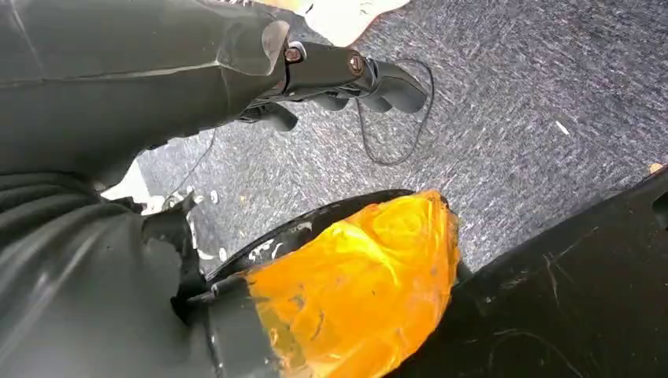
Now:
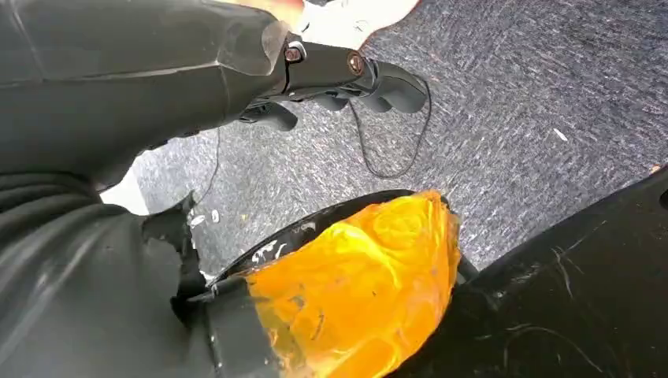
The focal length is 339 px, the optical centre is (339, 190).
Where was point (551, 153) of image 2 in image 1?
[551, 146]
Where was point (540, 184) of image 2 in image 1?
[539, 177]
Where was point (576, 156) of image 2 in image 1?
[576, 150]
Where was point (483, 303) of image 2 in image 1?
[472, 308]
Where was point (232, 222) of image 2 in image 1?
[231, 203]
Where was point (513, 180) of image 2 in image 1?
[512, 172]
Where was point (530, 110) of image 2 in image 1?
[533, 102]
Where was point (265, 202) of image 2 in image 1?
[264, 185]
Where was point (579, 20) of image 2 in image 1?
[589, 11]
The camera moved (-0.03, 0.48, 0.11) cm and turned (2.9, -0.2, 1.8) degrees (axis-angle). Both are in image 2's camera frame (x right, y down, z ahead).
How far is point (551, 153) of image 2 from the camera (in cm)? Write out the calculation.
In image 1: (551, 146)
Lens distortion: small
Without the rotation = (551, 146) rotated by (-2.9, 0.2, -1.8) degrees = (550, 157)
Parallax in y = 157 - 153 = 4 px, too small to triangulate
Depth ≈ 50.9 cm
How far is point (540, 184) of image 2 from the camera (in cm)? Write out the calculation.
In image 1: (539, 177)
Lens distortion: small
Without the rotation = (539, 177) rotated by (-2.9, 0.2, -1.8) degrees = (540, 188)
Parallax in y = 188 - 184 = 4 px, too small to triangulate
Depth ≈ 51.9 cm
